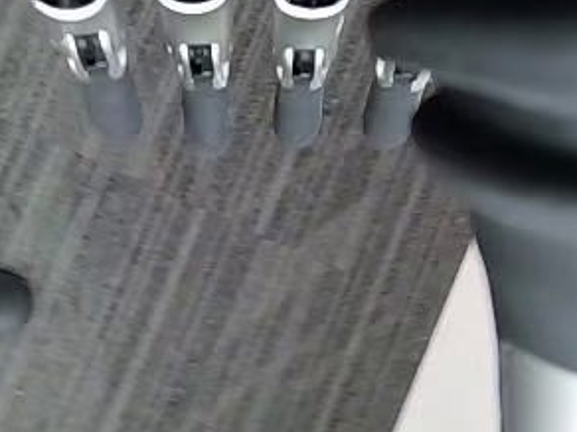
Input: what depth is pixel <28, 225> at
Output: About 59.6 cm
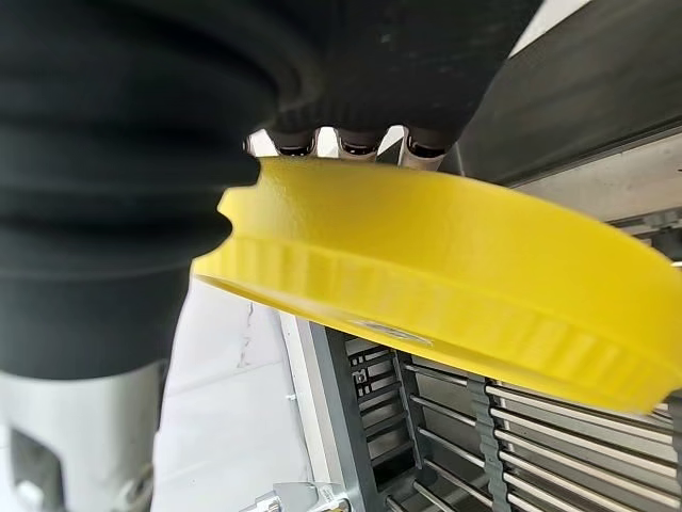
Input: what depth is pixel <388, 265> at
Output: About 7.6 cm
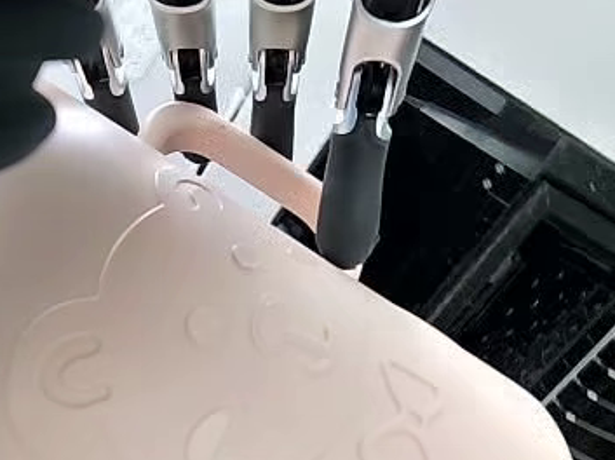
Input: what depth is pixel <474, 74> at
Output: About 26.6 cm
